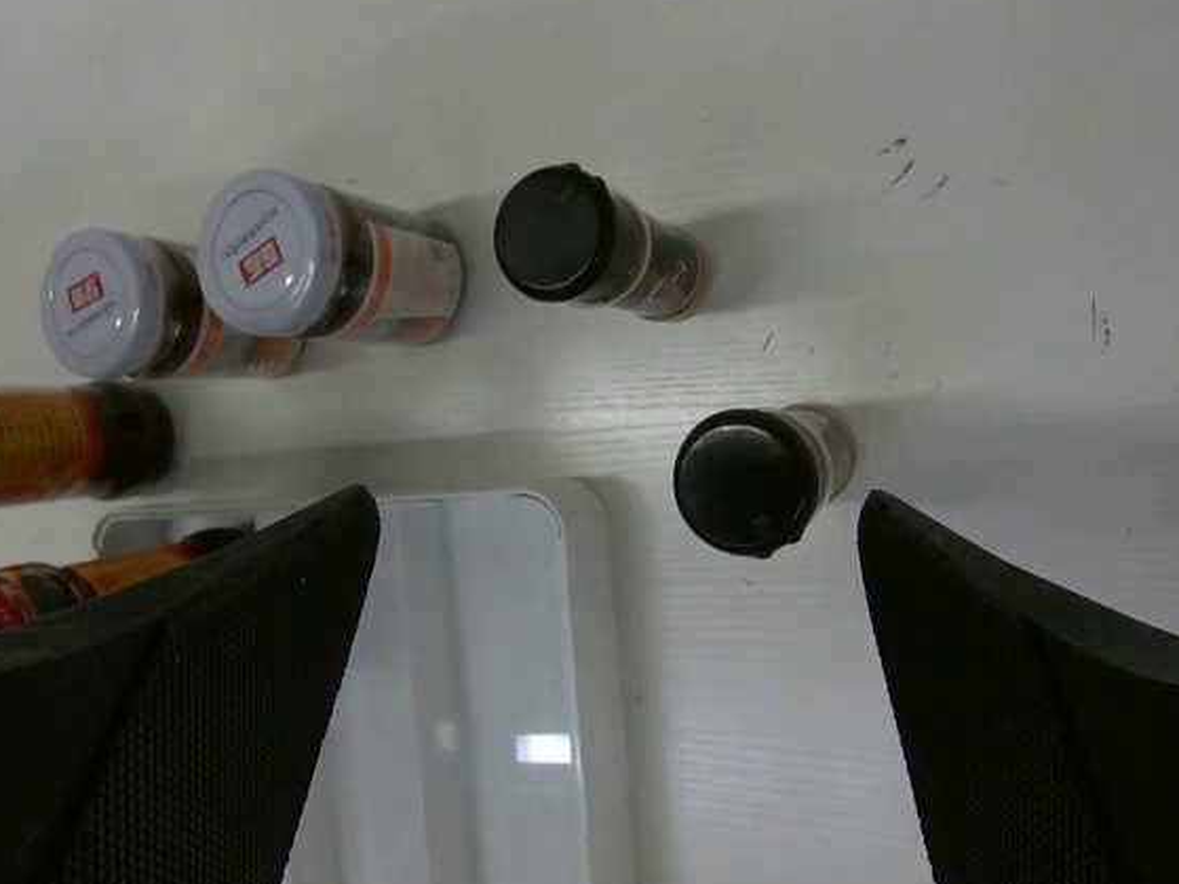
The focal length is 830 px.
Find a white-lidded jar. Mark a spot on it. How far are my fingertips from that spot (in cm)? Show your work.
Where the fingertips would meet: at (614, 509), depth ≈ 14.9 cm
White-lidded jar: at (125, 313), depth ≈ 32.7 cm
Ahead = object depth - fingertip depth = 32.7 - 14.9 = 17.8 cm
Right of the fingertips ≈ -20.2 cm
Down from the fingertips ≈ -5.5 cm
Total distance = √(ahead² + right² + down²) = √(17.8² + (-20.2)² + (-5.5)²) = 27.5 cm
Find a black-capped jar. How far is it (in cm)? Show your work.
Pixel: (758, 471)
Opposite edges: (765, 410), (765, 555)
Apparent span = 555 - 410 = 145 px
Physical span ≈ 4.0 cm
Distance = focal length · physical span / apparent span = 830 · 4.0 / 145 = 22.9 cm
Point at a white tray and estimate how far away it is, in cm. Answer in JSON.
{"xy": [471, 777], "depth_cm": 37.7}
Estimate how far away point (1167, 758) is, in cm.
6.0
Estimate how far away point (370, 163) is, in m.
0.397
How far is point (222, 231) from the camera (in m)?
0.307
